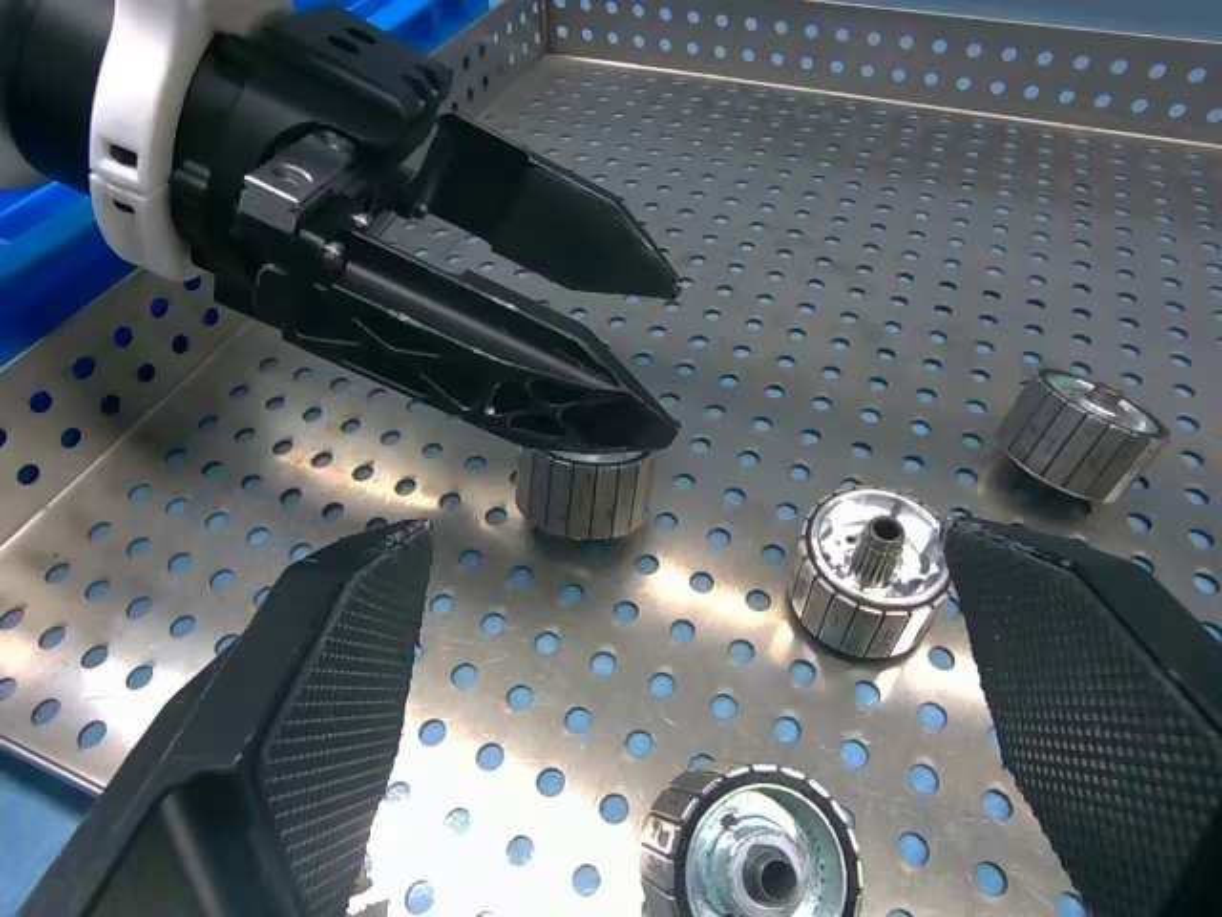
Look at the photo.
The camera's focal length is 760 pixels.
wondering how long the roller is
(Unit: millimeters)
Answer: 35 mm.
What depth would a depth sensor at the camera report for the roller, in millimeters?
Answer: 193 mm.
